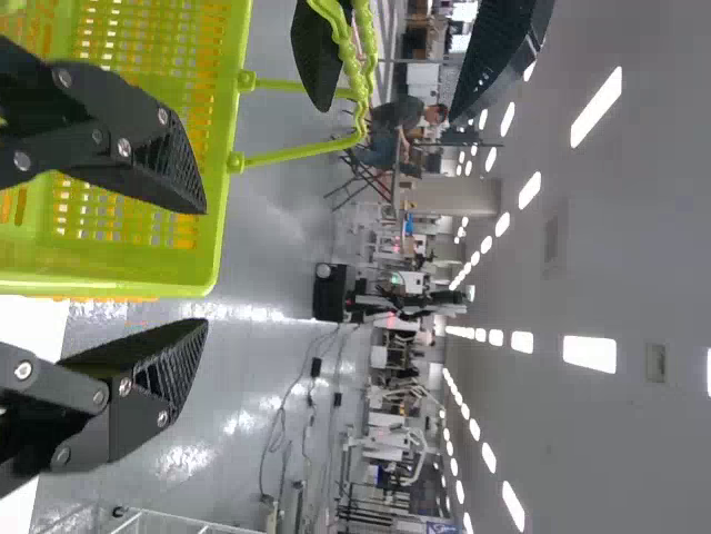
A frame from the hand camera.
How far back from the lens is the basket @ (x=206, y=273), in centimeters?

41.3 centimeters

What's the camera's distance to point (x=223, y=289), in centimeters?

245.5 centimeters

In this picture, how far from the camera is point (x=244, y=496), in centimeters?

300.2 centimeters

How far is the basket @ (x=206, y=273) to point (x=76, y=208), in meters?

0.144 meters

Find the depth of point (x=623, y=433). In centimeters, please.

330.6 centimeters

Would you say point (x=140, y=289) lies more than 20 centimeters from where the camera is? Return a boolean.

true

